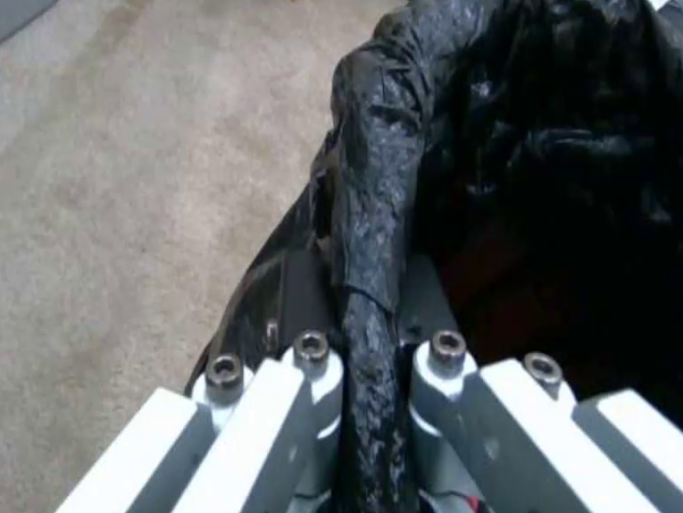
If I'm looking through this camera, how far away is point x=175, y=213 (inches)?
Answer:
Around 21.1 in.
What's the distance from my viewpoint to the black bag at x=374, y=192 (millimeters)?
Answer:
Around 106 mm.
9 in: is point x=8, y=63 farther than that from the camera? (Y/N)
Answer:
Y.
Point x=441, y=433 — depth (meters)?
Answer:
Around 0.092 m.
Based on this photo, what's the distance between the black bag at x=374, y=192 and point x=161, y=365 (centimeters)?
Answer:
Around 38.2 cm.
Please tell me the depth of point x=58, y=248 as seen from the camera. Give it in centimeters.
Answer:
Around 45.0 cm.
